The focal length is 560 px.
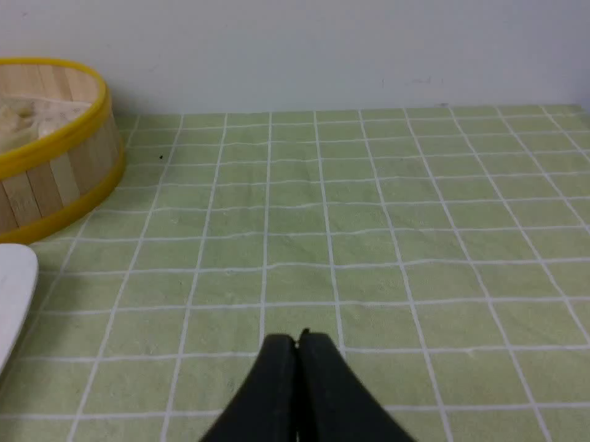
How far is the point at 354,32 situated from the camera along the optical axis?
22.22 inches

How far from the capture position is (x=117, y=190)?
0.482 meters

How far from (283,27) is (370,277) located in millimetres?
303

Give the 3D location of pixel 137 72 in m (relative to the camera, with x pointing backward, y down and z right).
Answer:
(-0.587, -0.157, -0.165)

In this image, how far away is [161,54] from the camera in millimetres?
578

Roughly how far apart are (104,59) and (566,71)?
0.478 meters

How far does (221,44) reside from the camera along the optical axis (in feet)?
1.873

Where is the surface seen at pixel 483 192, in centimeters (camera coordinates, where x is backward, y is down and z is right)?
(-46.3, -2.3, 15.5)

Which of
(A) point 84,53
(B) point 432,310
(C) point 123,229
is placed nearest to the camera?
(B) point 432,310

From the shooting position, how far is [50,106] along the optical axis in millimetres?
563

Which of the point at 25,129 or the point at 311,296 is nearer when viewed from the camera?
the point at 311,296

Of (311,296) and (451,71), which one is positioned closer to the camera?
(311,296)

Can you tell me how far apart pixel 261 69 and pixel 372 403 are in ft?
1.756

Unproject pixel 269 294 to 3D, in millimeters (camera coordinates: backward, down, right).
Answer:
(-363, 48, -17)

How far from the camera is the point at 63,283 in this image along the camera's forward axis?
37.6 centimetres

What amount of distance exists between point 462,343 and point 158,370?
17.5 cm

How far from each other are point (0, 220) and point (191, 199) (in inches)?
5.67

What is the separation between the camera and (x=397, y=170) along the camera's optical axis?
19.64 inches

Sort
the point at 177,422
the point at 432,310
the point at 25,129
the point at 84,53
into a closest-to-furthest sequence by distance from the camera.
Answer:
1. the point at 177,422
2. the point at 432,310
3. the point at 25,129
4. the point at 84,53

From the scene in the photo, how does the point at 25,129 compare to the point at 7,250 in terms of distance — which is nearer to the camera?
the point at 7,250

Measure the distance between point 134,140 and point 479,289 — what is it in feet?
1.200

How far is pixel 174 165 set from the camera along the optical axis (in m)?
0.517

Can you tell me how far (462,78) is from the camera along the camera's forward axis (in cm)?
59.2
